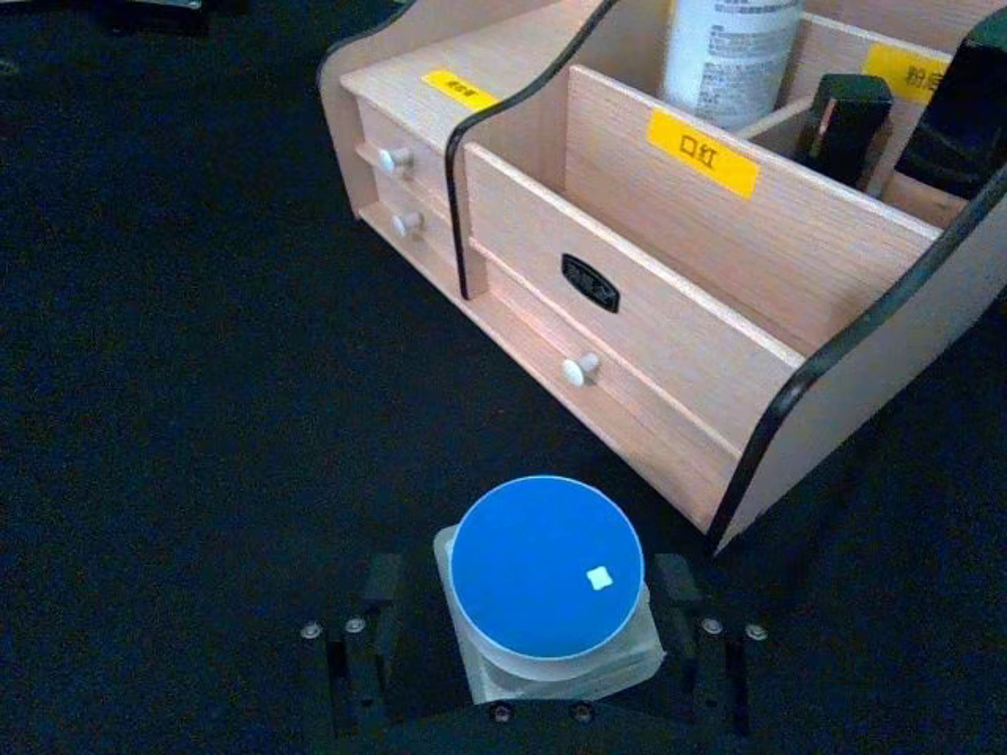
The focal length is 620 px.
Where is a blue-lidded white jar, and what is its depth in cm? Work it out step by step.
Position in the image: (549, 567)
Opposite edges: (546, 477), (546, 680)
Size in pixels = 680 - 477 = 203 px
Actual size ≈ 5.5 cm
Depth = focal length · actual size / size in pixels = 620 · 5.5 / 203 = 16.8 cm
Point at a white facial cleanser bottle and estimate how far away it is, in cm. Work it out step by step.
Position in the image: (726, 57)
Opposite edges: (667, 54), (786, 67)
Size in pixels = √((786 - 667)² + (67 - 54)²) = 120 px
Actual size ≈ 4.3 cm
Depth = focal length · actual size / size in pixels = 620 · 4.3 / 120 = 22.2 cm
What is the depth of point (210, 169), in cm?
42.2
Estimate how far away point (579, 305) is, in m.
0.239
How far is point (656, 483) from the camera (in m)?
0.242
